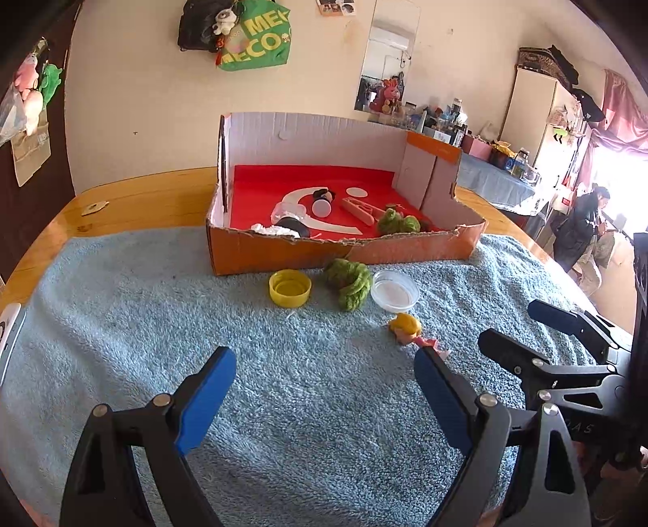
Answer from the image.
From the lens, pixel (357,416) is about 122mm away.
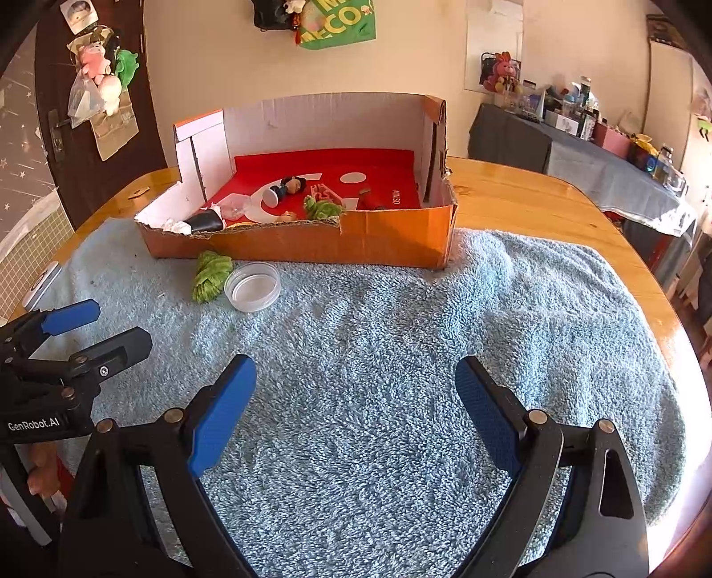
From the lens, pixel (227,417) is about 80mm away.
